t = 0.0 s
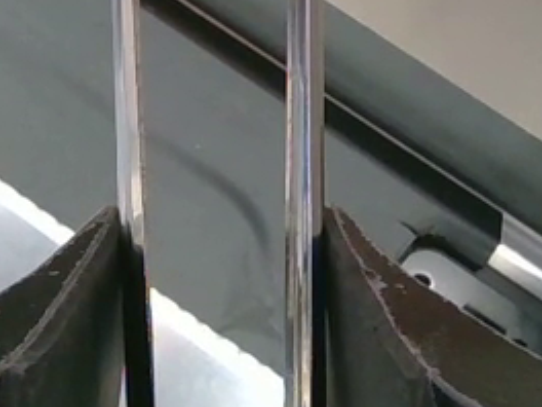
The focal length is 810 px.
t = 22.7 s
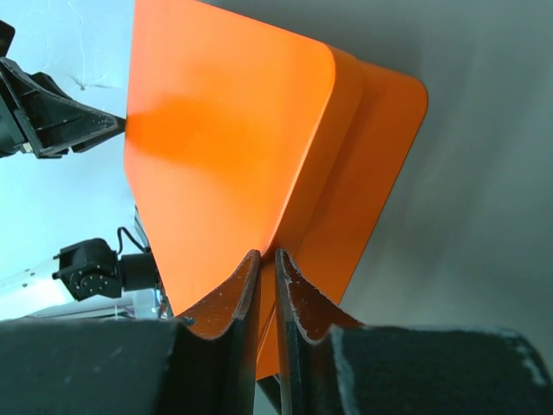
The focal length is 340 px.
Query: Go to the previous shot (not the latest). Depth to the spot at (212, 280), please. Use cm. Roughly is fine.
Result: ~34 centimeters.
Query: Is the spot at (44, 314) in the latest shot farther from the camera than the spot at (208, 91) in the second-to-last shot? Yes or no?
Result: Yes.
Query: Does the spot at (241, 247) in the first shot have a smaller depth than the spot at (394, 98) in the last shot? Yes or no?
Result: No.
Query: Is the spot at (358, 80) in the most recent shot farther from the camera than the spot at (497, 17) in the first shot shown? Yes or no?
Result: No.
